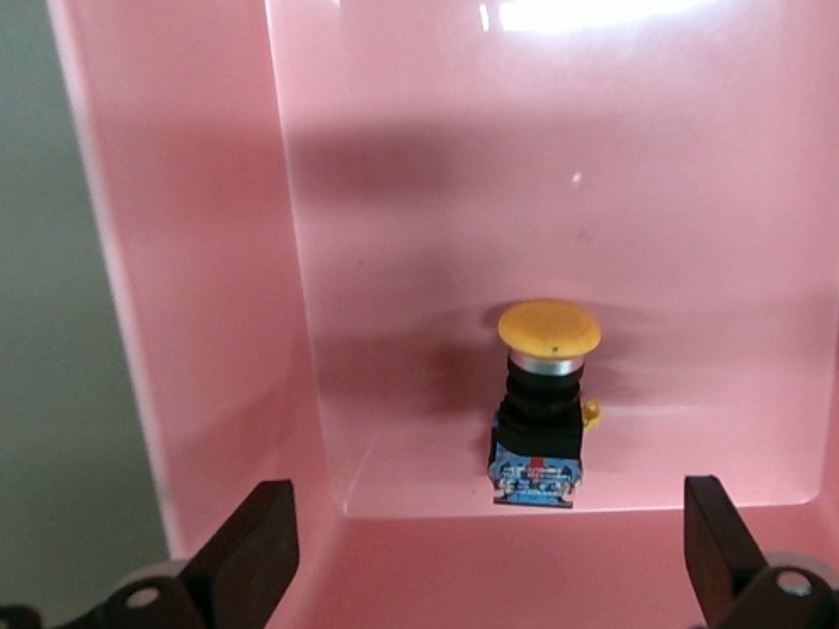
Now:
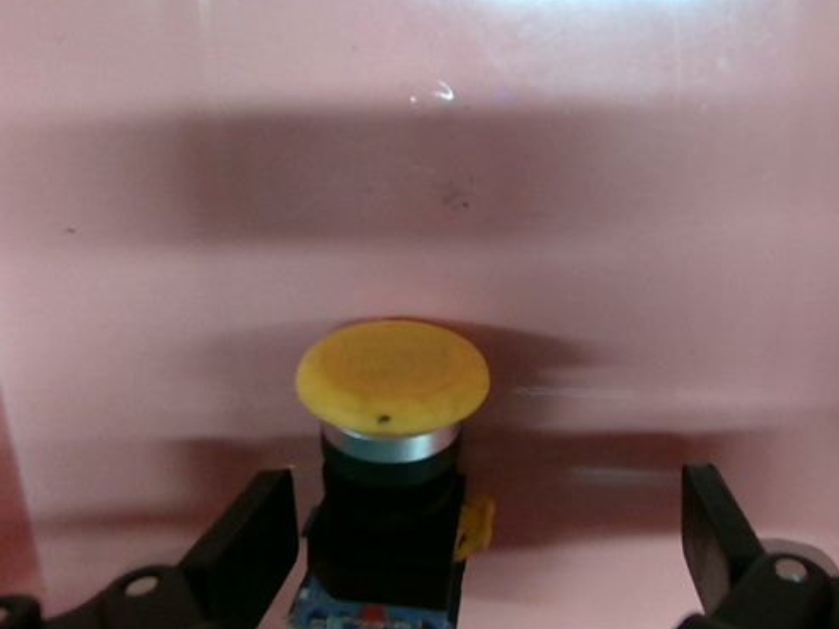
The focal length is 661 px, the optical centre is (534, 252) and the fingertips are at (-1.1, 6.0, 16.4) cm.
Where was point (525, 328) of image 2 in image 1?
[616, 304]
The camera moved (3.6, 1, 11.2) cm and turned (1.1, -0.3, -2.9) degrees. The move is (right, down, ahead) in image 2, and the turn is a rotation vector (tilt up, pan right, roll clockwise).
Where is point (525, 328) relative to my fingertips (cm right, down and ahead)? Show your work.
In image 1: (616, 304)
Lens distortion: small
Without the rotation = (616, 304) rotated by (-1.1, 0.3, 2.9) degrees = (617, 321)
Parallax in x = 617 - 525 = 92 px
Pixels from centre = 617 - 534 = 83 px
Depth = (focal length * move right - pixels from centre * move ahead) / parallax = (661 * 3.6 - 83 * 11.2) / 92 = (2379.6 - 929.6) / 92 = 1450 / 92 = 15.8 cm
Right of the camera = (x - centre x) * depth / focal length = (525 - 534) * 15.8 / 661 = -0.2 cm
Down from the camera = (y - centre y) * depth / focal length = (328 - 252) * 15.8 / 661 = 1.8 cm
Offset = (right, down, depth) - fingertips = (-0.2, 1.8, 15.8) - (-1.1, 6.0, 16.4) = (0.9, -4.2, -0.6) cm
Between the fingers? no
